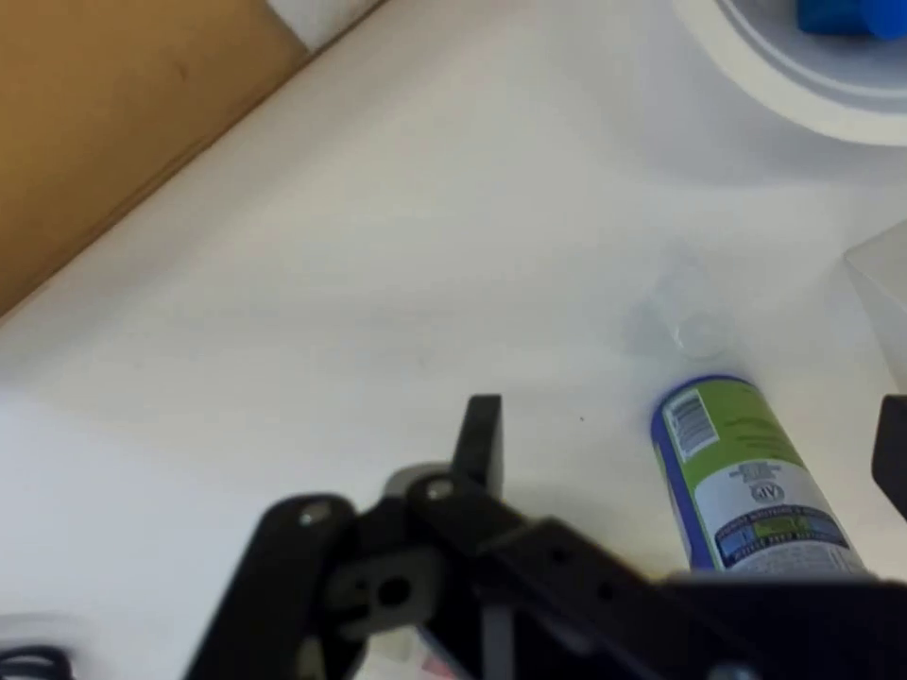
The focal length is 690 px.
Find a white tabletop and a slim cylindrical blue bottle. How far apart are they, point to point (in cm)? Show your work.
White tabletop: pixel (372, 284), depth ~ 25.7 cm
Slim cylindrical blue bottle: pixel (761, 473), depth ~ 23.1 cm
Offset in the image plane ~ 15.1 cm
Depth offset = 25.7 - 23.1 = 2.6 cm
Total distance = sqrt(offset in the image plane**2 + depth offset**2) = sqrt(15.1**2 + 2.6**2) = 15.3 cm
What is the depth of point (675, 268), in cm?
26.2
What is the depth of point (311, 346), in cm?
26.8
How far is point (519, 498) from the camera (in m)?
0.310
